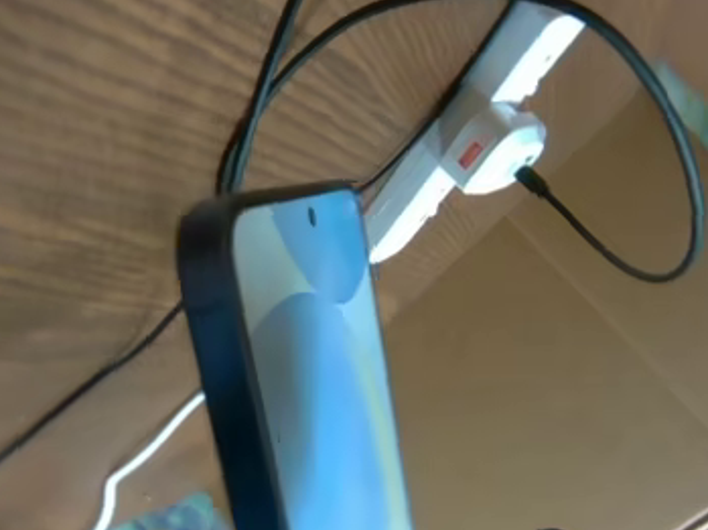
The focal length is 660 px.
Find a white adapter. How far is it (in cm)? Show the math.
Position in the image: (483, 141)
Edge pixels: (441, 116), (514, 170)
Size in the image = sqrt((514 - 441)^2 + (170 - 116)^2) = 91 px
True size: about 5.6 cm
Depth = focal length * true size / size in the image = 660 * 5.6 / 91 = 40.6 cm
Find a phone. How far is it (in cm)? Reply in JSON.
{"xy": [274, 279], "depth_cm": 9.2}
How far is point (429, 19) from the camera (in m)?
0.318
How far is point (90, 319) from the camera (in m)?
0.337
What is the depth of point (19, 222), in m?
0.240
